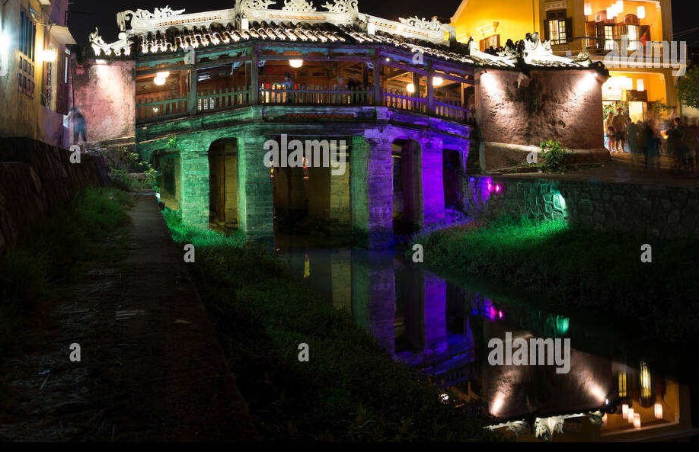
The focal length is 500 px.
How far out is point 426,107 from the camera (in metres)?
21.2

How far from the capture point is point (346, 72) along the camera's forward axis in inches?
920

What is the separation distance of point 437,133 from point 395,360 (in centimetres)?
1497

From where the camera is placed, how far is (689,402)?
25.0 feet

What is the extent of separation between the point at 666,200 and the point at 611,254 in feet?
5.76

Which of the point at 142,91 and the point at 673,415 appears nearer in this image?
the point at 673,415

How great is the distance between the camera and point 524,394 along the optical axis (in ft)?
26.5

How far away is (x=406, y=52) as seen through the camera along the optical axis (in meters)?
20.3

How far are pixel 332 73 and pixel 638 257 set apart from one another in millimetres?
15431

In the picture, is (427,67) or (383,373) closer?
(383,373)

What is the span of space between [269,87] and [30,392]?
1793 cm

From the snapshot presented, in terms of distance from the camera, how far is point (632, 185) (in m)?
13.5

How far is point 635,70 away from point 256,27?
2187 centimetres

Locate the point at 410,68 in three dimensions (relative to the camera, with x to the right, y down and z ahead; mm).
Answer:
(2495, -6629, 21057)

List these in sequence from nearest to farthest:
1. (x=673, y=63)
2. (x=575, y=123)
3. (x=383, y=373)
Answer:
(x=383, y=373)
(x=575, y=123)
(x=673, y=63)

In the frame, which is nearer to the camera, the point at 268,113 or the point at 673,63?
the point at 268,113

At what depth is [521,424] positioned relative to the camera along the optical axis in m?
7.05

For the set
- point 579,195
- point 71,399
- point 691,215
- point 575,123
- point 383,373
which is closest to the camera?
point 71,399

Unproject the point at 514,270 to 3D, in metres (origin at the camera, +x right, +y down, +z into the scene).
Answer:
(4.58, 1.21, 14.81)

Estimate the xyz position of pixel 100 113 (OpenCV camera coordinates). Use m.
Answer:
(-9.51, -4.28, 18.20)

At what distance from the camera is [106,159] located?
58.7ft

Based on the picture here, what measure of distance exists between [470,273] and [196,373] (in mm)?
14311

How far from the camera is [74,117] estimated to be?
17656mm
